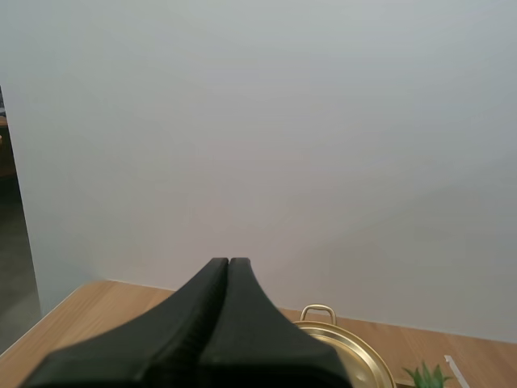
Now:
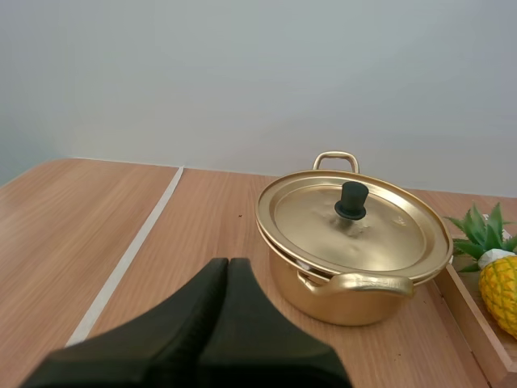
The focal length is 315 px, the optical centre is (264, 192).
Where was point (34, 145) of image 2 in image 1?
[79, 268]
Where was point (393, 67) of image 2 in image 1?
[365, 234]
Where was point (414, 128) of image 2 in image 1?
[384, 278]
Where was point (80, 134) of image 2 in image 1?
[118, 262]
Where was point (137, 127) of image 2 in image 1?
[165, 261]
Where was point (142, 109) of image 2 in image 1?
[171, 249]
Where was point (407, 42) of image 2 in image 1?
[374, 218]
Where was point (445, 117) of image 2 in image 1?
[408, 271]
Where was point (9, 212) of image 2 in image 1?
[59, 336]
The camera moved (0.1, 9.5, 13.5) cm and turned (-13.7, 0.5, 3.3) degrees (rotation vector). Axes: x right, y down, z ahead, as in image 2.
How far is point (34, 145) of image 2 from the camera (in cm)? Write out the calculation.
Same point in image 1: (79, 268)
Lens distortion: small
Corrected for the turn = (79, 268) rotated by (13.7, -0.5, -3.3) degrees = (84, 202)
Disparity in y = 202 - 145 = 57 px
Pixels from centre = 202 - 192 = 10 px
Depth = (focal length · move down - pixels from centre · move ahead) / disparity = (315 · 9.5 - 10 · 13.5) / 57 = (2992.5 - 135) / 57 = 2857.5 / 57 = 50.1 cm
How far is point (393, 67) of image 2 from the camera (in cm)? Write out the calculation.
Same point in image 1: (365, 234)
Lens distortion: small
Corrected for the turn = (365, 234) rotated by (13.7, -0.5, -3.3) degrees = (362, 153)
Disparity in y = 153 - 67 = 86 px
Pixels from centre = 153 - 192 = -39 px
Depth = (focal length · move down - pixels from centre · move ahead) / disparity = (315 · 9.5 - (-39) · 13.5) / 86 = (2992.5 - (-526.5)) / 86 = 3519 / 86 = 40.9 cm
